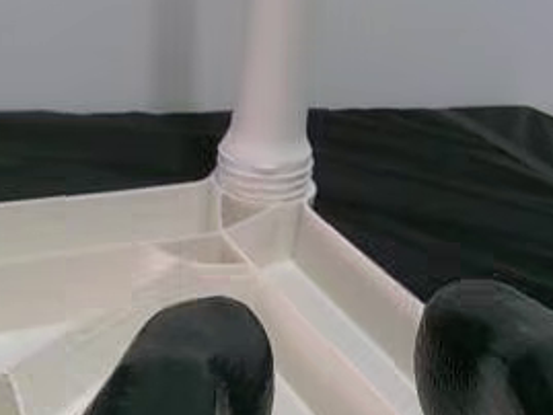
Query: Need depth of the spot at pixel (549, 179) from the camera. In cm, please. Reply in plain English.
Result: Along the camera's viewing axis, the spot at pixel (549, 179) is 55.8 cm out.
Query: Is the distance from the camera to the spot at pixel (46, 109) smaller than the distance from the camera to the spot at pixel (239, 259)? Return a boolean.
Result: false
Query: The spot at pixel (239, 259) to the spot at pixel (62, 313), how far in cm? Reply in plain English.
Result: In the real scene, the spot at pixel (239, 259) and the spot at pixel (62, 313) are separated by 7.1 cm, point to point.
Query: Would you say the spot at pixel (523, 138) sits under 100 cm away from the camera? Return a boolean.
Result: true
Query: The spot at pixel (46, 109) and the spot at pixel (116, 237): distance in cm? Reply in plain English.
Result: The 3D distance between the spot at pixel (46, 109) and the spot at pixel (116, 237) comes to 22.3 cm.
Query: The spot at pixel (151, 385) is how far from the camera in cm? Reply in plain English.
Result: The spot at pixel (151, 385) is at a depth of 7.2 cm.
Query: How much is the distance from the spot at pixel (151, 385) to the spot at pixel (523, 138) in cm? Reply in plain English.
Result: The distance separating the spot at pixel (151, 385) and the spot at pixel (523, 138) is roughly 60.6 cm.
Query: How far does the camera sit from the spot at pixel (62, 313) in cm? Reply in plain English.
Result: Measured from the camera, the spot at pixel (62, 313) is 29.8 cm away.
